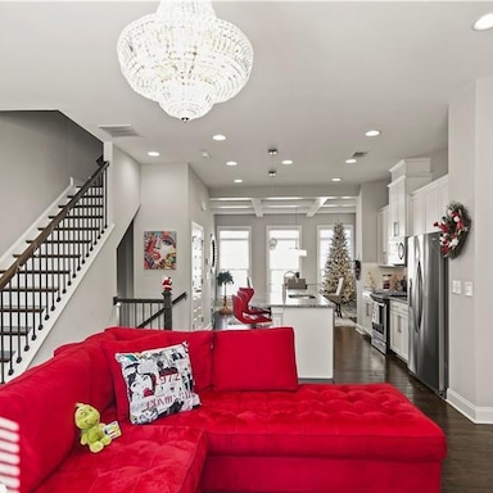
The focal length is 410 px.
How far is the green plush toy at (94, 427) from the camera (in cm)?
206.6
